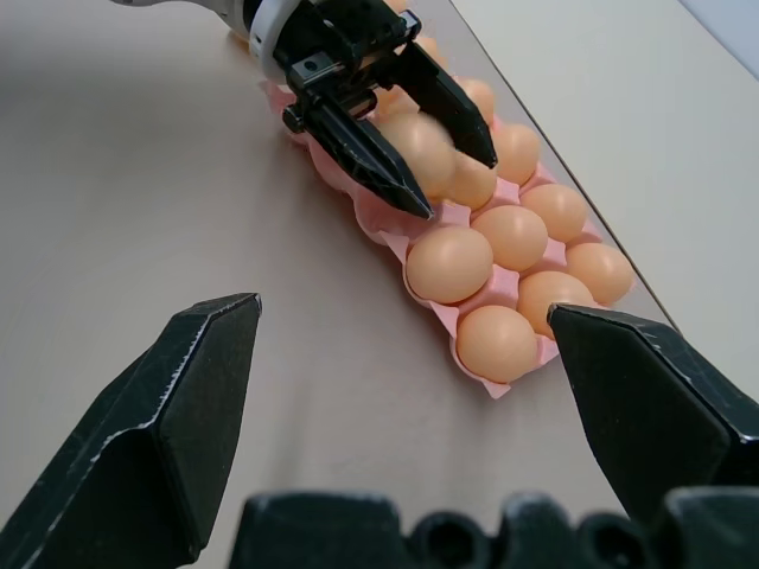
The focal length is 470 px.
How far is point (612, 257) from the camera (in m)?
0.271
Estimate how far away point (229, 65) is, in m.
0.320
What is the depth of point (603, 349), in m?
0.082
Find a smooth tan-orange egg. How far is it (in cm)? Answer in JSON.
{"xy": [448, 266], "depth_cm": 23.0}
